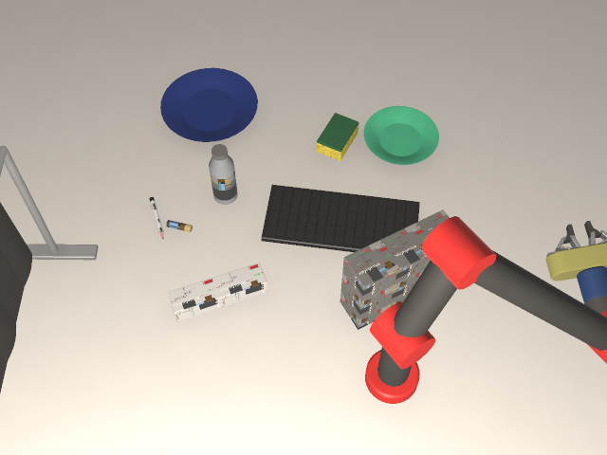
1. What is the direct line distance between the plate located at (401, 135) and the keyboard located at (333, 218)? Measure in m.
0.27 m
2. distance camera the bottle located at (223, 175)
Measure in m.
1.53 m.
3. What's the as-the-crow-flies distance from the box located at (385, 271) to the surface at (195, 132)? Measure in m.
0.59 m
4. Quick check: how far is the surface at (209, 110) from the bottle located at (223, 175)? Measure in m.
That's roughly 0.27 m.
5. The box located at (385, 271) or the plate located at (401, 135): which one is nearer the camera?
Going with the box.
